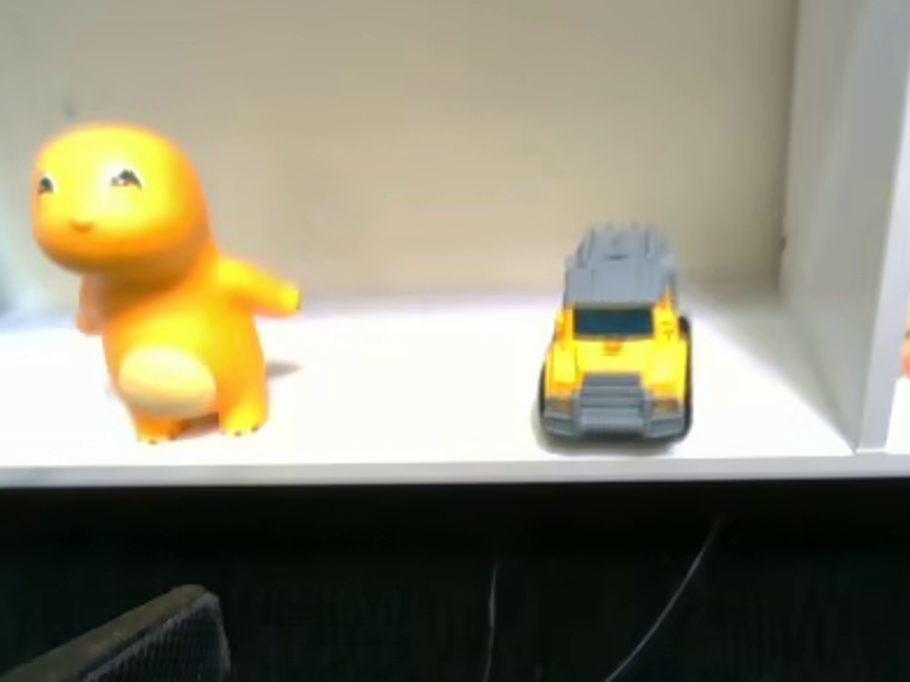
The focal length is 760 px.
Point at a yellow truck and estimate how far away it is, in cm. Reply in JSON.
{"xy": [617, 368], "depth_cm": 28.8}
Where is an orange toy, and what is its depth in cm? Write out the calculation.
Position in the image: (173, 296)
Endpoints: (87, 125), (255, 429)
Size in pixels = sqrt((255 - 87)^2 + (429 - 125)^2) = 347 px
Actual size: about 13.9 cm
Depth = focal length * actual size / size in pixels = 760 * 13.9 / 347 = 30.4 cm
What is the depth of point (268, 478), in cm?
33.0
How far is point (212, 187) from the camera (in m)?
0.472
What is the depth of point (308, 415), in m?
0.360
